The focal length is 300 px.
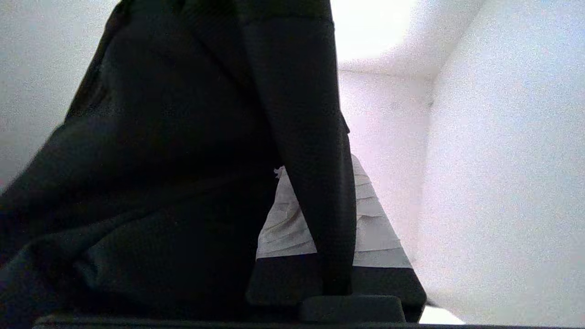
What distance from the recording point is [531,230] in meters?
0.575

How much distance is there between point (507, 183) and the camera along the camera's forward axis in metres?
0.590

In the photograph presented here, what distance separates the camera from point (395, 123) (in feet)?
2.403

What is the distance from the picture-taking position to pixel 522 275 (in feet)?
1.820

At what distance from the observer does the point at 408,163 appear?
0.738 m

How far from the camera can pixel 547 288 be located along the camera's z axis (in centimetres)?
53.1

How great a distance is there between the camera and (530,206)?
576mm

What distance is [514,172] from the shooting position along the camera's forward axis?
23.74 inches

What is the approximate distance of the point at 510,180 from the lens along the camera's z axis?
59.3 cm
